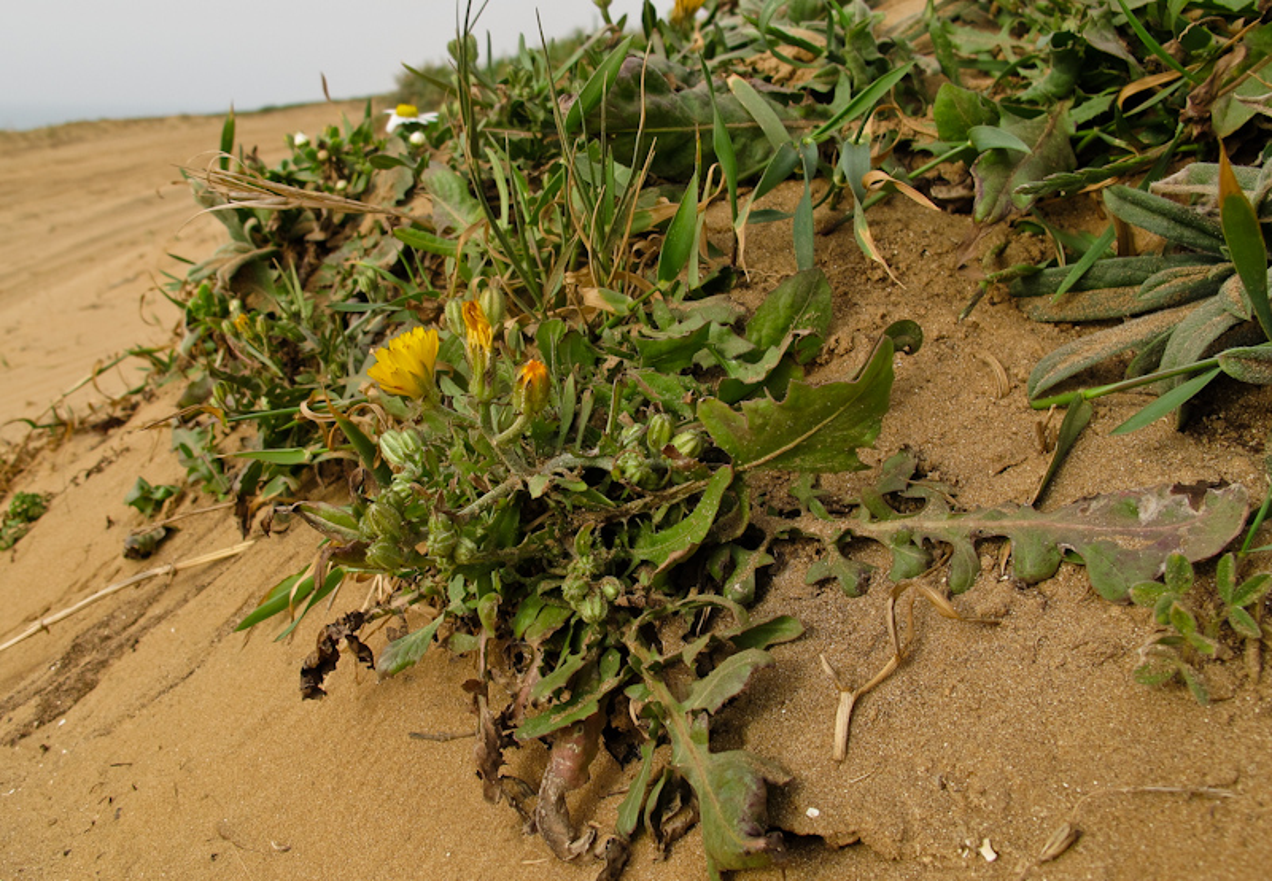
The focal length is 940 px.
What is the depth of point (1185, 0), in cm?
33.1
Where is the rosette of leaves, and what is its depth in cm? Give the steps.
Position in the image: (593, 549)
Endpoints: (479, 773), (822, 277)
Apparent span = √((822 − 479)² + (773 − 277)²) = 603 px
Actual span ≈ 18.6 cm
Distance from the camera = focal length × actual span / apparent span = 940 × 18.6 / 603 = 29.0 cm
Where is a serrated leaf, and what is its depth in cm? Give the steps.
Position in the image: (1086, 531)
Endpoints: (851, 531), (1242, 525)
Apparent span = √((1242 − 851)² + (531 − 525)²) = 391 px
Actual span ≈ 10.5 cm
Distance from the camera = focal length × actual span / apparent span = 940 × 10.5 / 391 = 25.2 cm
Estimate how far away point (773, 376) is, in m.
0.32
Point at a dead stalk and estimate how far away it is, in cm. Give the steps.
Position in the image: (895, 652)
Endpoints: (832, 754), (943, 562)
Apparent span = √((943 − 832)² + (754 − 562)²) = 222 px
Actual span ≈ 6.0 cm
Distance from the camera = focal length × actual span / apparent span = 940 × 6.0 / 222 = 25.4 cm
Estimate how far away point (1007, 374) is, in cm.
31.7
